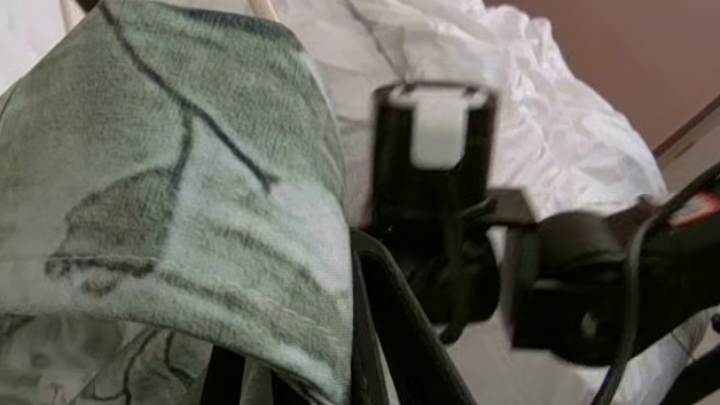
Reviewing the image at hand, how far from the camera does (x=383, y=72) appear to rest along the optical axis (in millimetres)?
1229

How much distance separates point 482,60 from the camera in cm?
124.7

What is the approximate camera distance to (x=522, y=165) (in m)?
1.262

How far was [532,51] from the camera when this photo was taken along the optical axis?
152.8 centimetres

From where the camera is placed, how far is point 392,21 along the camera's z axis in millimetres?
1263
